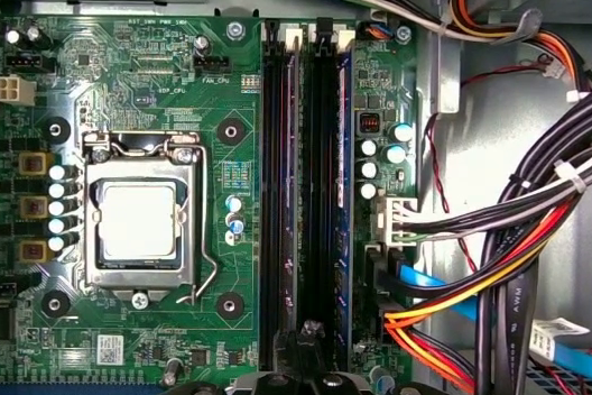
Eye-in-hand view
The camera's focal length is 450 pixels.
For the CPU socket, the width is 5 centimeters.
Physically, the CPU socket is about 7 centimeters in length.
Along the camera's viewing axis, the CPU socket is 19 centimeters out.
